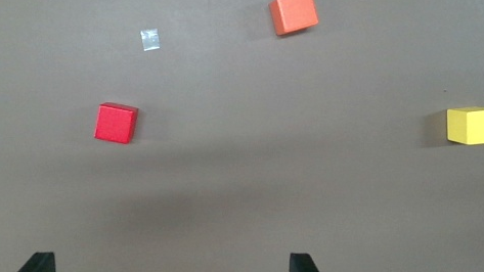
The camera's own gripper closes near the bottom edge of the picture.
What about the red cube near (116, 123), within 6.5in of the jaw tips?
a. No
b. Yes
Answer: a. No
